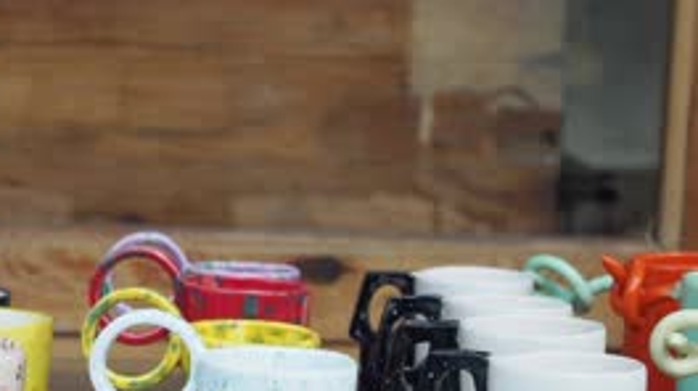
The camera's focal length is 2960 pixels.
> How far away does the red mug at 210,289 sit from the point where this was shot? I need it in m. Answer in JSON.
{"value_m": 1.80}
